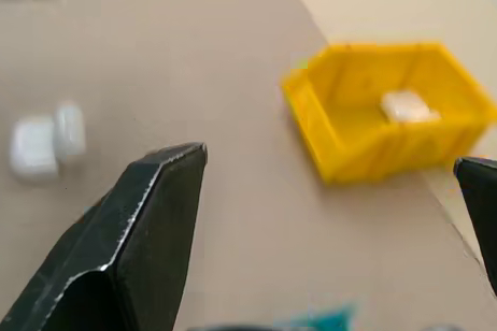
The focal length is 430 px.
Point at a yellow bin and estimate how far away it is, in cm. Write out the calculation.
Pixel: (335, 94)
Opposite edges: (298, 125), (478, 86)
Size in the image = √((478 - 298)² + (125 - 86)²) = 184 px
True size ≈ 17.8 cm
Distance from the camera = focal length · true size / size in the image = 430 · 17.8 / 184 = 41.6 cm
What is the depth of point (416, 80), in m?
0.458
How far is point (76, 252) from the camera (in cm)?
5.8
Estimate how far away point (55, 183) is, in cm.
29.8
